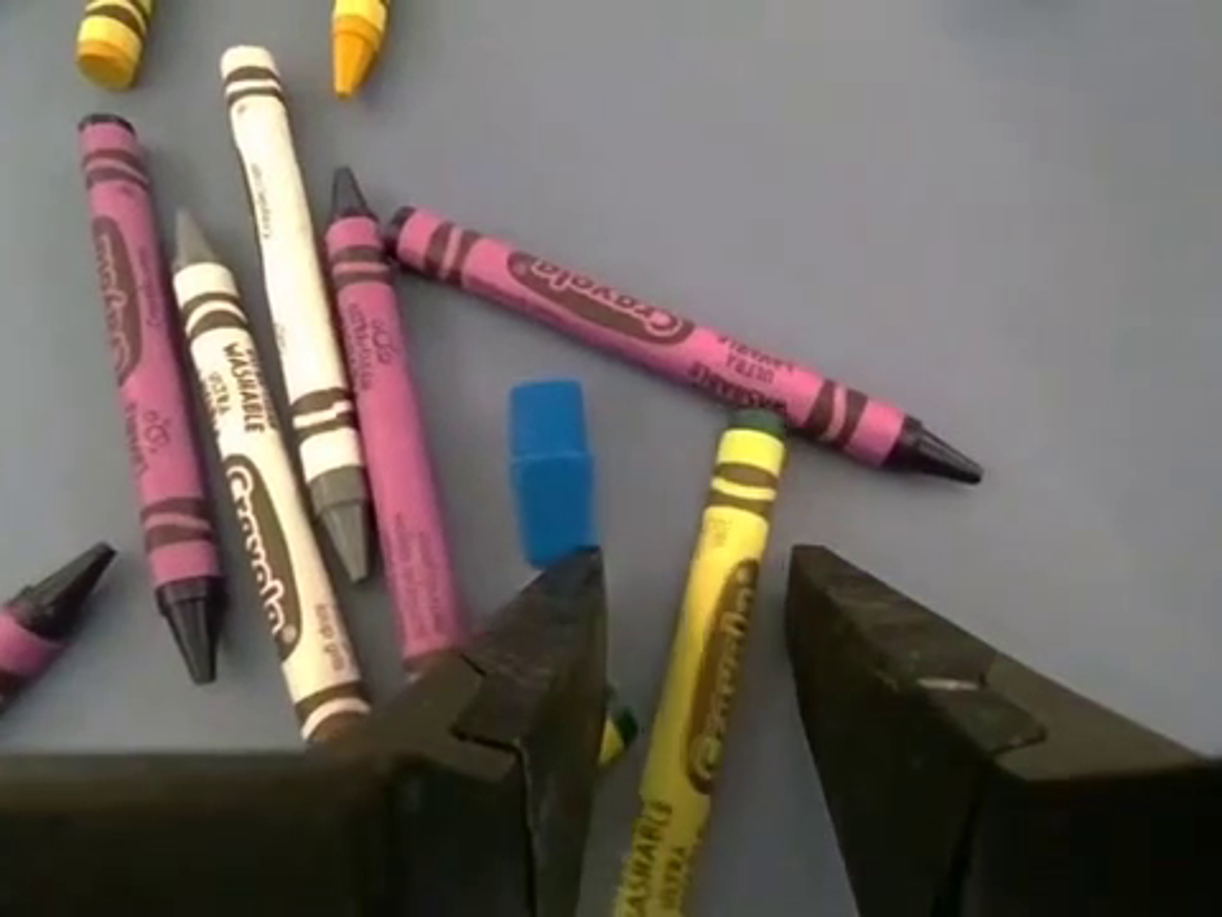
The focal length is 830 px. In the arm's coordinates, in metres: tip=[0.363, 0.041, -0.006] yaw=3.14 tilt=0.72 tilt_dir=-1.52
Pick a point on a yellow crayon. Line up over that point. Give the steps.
Yellow crayon: at (719, 594)
Going straight down, the gripper lands at: (699, 597)
Gap right in the picture ≈ 0.002 m
Gap up in the picture ≈ 0.000 m
Picture right, in the arm's axes = (cos(yaw), sin(yaw)) = (cos(3.14), sin(3.14)) = (-1.000, 0.002)
Picture up, in the arm's axes = (-sin(yaw), cos(yaw)) = (-0.002, -1.000)
Move = gap right × picture right + gap up × picture up = 0.002 × (-1.000, 0.002) + 0.000 × (-0.002, -1.000) = (-0.002, 0.000) m
New position = tip + move = (0.363, 0.041) + (-0.002, 0.000) = (0.361, 0.041) m
Distance to move = √((-0.002)² + 0.000²) = 0.002 m
Lined up before moving (within 0.02 m)? 0.002 < 0.02, so yes
